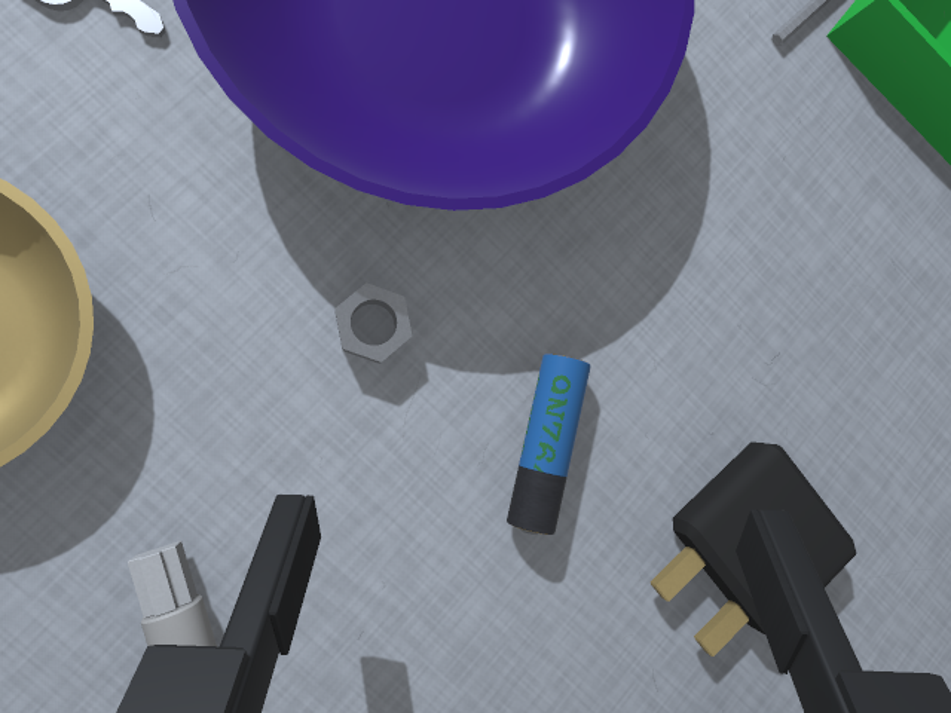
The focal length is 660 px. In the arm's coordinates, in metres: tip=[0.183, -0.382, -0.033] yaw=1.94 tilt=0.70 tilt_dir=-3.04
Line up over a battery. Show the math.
Battery: pixel (549, 444)
Spot straight below the gripper: (483, 491)
Gap right in the picture ≈ 0.016 m
Gap up in the picture ≈ 0.015 m
Picture right, in the arm's axes = (cos(yaw), sin(yaw)) = (cos(1.94), sin(1.94)) = (-0.361, 0.933)
Picture up, in the arm's axes = (-sin(yaw), cos(yaw)) = (-0.933, -0.361)
Move = gap right * picture right + gap up * picture up = 0.016 * (-0.361, 0.933) + 0.015 * (-0.933, -0.361) = (-0.020, 0.010) m
New position = tip + move = (0.183, -0.382) + (-0.020, 0.010) = (0.163, -0.372) m
Length of the move = sqrt((-0.020)^2 + 0.010^2) = 0.022 m
Already lined up (within 0.02 m)? 0.022 >= 0.02, so no
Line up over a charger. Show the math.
Charger: pixel (722, 525)
Spot straight below the gripper: (483, 491)
Gap right in the picture ≈ 0.069 m
Gap up in the picture ≈ -0.007 m
Picture right, in the arm's axes = (cos(yaw), sin(yaw)) = (cos(1.94), sin(1.94)) = (-0.361, 0.933)
Picture up, in the arm's axes = (-sin(yaw), cos(yaw)) = (-0.933, -0.361)
Move = gap right * picture right + gap up * picture up = 0.069 * (-0.361, 0.933) + (-0.007) * (-0.933, -0.361) = (-0.018, 0.067) m
New position = tip + move = (0.183, -0.382) + (-0.018, 0.067) = (0.165, -0.315) m
Length of the move = sqrt((-0.018)^2 + 0.067^2) = 0.069 m
Already lined up (within 0.02 m)? 0.069 >= 0.02, so no
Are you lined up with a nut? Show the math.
Nut: pixel (382, 300)
Spot straight below the gripper: (483, 491)
Gap right in the picture ≈ -0.032 m
Gap up in the picture ≈ 0.054 m
Picture right, in the arm's axes = (cos(yaw), sin(yaw)) = (cos(1.94), sin(1.94)) = (-0.361, 0.933)
Picture up, in the arm's axes = (-sin(yaw), cos(yaw)) = (-0.933, -0.361)
Move = gap right * picture right + gap up * picture up = -0.032 * (-0.361, 0.933) + 0.054 * (-0.933, -0.361) = (-0.039, -0.049) m
New position = tip + move = (0.183, -0.382) + (-0.039, -0.049) = (0.144, -0.431) m
Length of the move = sqrt((-0.039)^2 + (-0.049)^2) = 0.063 m
Lined up (within 0.02 m)? 0.063 >= 0.02, so no
